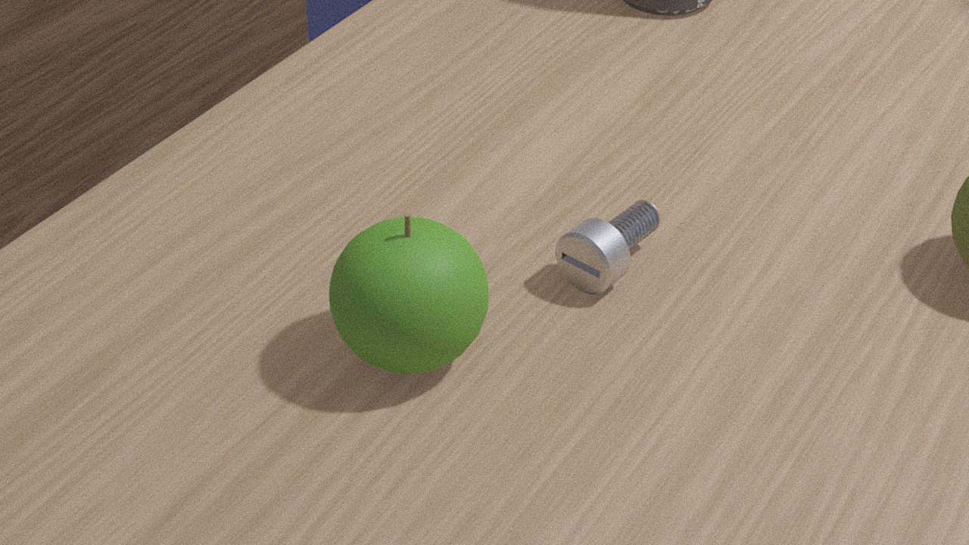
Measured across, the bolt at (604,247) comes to 2.7 cm.
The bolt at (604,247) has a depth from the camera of 61.3 cm.
